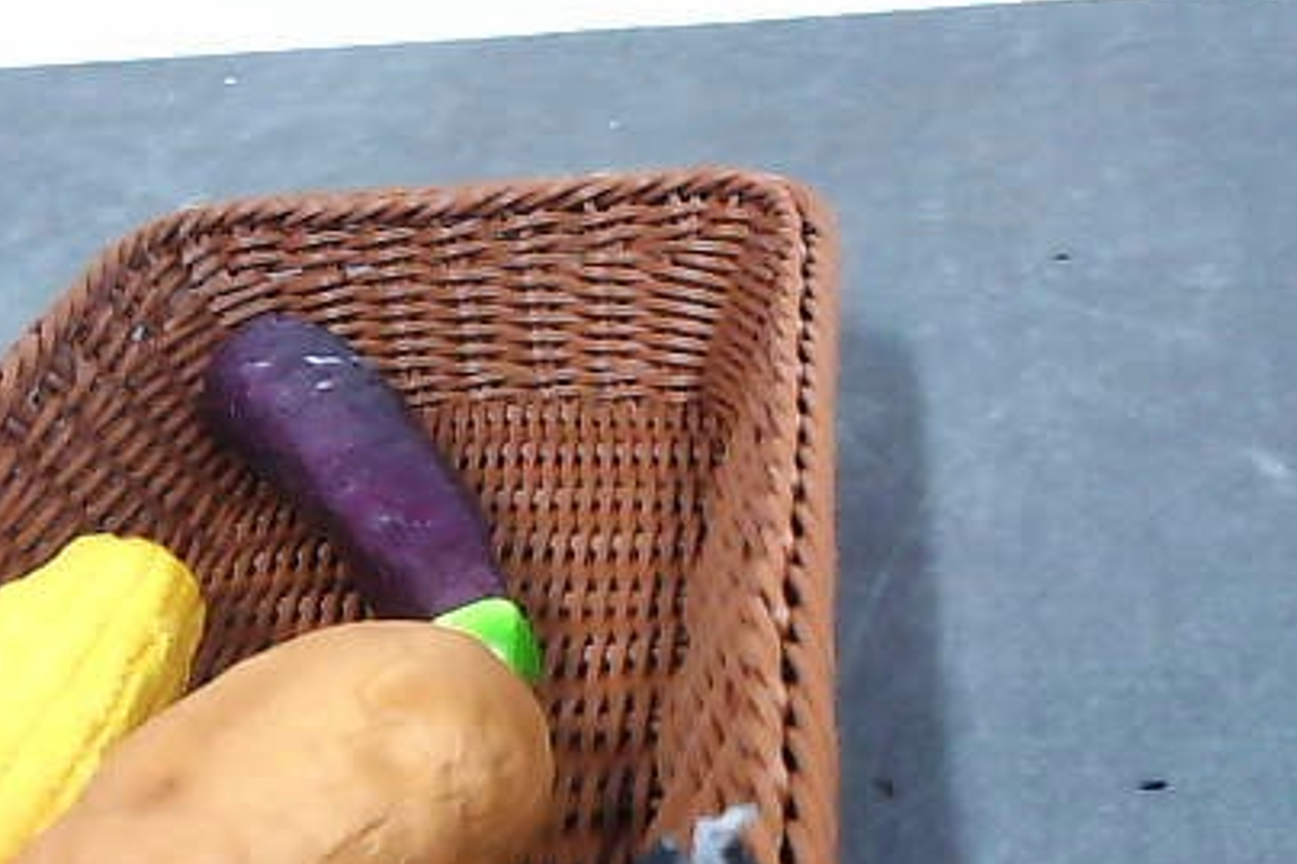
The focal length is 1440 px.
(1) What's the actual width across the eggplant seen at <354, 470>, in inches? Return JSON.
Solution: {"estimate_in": 1.1}
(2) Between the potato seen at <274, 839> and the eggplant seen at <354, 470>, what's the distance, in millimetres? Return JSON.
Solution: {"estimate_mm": 123}
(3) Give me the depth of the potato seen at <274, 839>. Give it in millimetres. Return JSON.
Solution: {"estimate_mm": 206}
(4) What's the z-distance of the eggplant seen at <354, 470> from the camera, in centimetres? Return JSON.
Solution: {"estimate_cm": 31.2}
